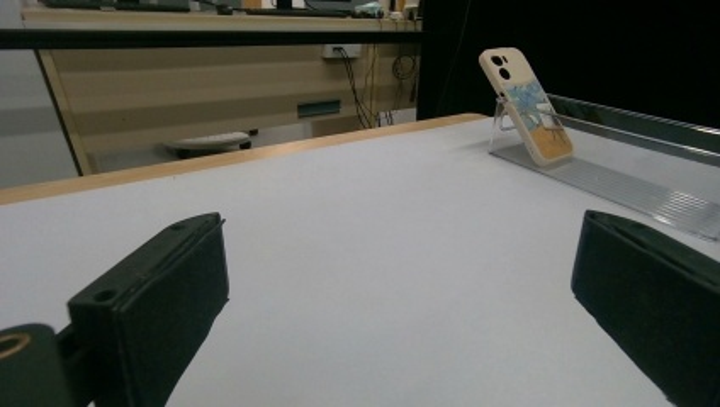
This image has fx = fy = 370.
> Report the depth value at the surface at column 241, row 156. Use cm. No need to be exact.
About 50 centimetres.
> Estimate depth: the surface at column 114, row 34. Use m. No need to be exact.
About 0.89 metres.
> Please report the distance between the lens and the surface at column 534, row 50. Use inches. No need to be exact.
About 47 inches.
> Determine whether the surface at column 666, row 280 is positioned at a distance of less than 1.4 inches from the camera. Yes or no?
No.
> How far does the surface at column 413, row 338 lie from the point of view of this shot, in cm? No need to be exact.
About 21 centimetres.
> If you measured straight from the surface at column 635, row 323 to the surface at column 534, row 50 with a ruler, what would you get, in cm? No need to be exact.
About 132 centimetres.
